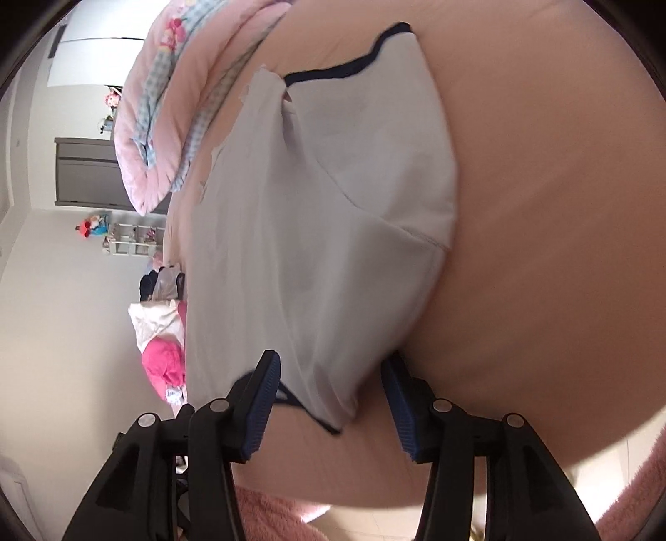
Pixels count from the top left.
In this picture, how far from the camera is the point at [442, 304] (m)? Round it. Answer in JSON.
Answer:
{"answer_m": 0.09}
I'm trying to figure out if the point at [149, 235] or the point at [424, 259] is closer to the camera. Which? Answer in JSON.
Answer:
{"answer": "point at [424, 259]"}
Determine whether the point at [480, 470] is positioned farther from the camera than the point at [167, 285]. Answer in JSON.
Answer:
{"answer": false}
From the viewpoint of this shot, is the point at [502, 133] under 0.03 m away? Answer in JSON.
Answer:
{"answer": false}
